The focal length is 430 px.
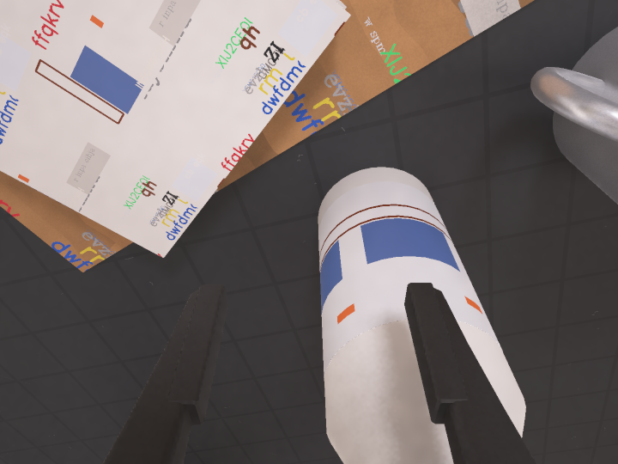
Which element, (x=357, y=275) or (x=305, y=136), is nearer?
(x=357, y=275)

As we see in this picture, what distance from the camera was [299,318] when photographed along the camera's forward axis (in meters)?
0.280

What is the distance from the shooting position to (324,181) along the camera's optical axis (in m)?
0.221

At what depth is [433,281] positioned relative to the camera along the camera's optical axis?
14.8 centimetres

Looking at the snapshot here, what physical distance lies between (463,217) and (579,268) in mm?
85

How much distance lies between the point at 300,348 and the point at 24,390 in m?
0.213

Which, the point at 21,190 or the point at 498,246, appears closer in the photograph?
the point at 21,190

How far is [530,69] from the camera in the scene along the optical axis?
0.621ft

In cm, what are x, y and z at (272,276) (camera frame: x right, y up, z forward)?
(-2.2, -2.7, 25.9)

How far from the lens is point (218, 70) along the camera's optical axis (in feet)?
0.550

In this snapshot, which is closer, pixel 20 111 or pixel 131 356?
pixel 20 111

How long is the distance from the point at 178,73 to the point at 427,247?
11.8 cm

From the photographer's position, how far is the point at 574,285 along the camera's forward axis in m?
0.264

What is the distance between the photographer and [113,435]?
1.180 feet

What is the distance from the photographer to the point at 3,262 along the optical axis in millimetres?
251

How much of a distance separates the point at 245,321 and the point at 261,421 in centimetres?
11.7

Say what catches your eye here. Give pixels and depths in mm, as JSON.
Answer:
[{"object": "bottle", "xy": [370, 323], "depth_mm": 138}]

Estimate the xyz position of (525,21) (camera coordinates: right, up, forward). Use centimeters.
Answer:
(9.0, 8.7, 17.8)
